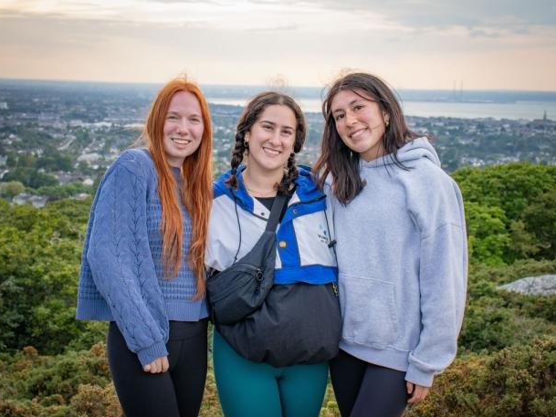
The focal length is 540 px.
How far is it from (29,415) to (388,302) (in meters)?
4.90

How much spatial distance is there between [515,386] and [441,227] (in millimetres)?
2205

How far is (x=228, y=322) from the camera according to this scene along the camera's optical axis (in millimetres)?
2806

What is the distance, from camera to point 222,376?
2970 mm

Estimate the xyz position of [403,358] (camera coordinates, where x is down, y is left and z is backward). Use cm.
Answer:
(77, -65, -277)

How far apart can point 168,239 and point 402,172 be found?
1.28m

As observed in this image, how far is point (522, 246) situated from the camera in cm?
2759

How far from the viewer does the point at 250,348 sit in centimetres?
274

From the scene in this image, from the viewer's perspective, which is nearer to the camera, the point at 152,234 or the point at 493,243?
the point at 152,234

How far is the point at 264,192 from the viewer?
3104 mm

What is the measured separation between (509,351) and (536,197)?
3033 cm

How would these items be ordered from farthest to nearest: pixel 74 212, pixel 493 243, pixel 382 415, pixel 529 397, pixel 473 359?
pixel 74 212
pixel 493 243
pixel 473 359
pixel 529 397
pixel 382 415

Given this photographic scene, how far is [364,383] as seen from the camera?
112 inches

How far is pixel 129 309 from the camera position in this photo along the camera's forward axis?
262 cm

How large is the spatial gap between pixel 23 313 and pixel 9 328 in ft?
2.99

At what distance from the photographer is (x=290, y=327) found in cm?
271

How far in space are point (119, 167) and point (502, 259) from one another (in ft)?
96.8

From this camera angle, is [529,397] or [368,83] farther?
[529,397]

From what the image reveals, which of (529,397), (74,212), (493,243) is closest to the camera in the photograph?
(529,397)

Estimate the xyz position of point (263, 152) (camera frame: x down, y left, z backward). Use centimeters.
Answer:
(-32, 8, -309)

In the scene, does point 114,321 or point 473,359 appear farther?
point 473,359

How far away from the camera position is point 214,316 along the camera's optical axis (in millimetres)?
2910

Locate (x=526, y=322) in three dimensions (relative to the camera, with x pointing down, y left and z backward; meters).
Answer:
(1.83, -3.99, -8.59)
